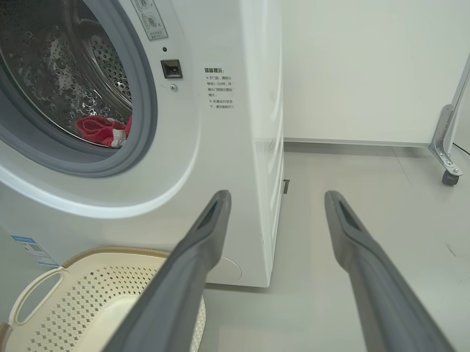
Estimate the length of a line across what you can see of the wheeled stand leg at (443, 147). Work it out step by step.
Real size ≈ 24.0 cm
Endpoints: (440, 115), (448, 185)
Size in pixels = sqrt((448 - 440)^2 + (185 - 115)^2) = 70 px
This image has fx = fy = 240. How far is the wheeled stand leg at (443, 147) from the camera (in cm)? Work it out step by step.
Distance from the camera = focal length * real size / size in pixels = 240 * 24.0 / 70 = 82.3 cm
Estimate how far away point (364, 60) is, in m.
0.737
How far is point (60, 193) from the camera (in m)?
0.410
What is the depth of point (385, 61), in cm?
73.1
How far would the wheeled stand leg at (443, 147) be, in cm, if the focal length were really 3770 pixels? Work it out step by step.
Distance from the camera = focal length * real size / size in pixels = 3770 * 24.0 / 70 = 1292.6 cm
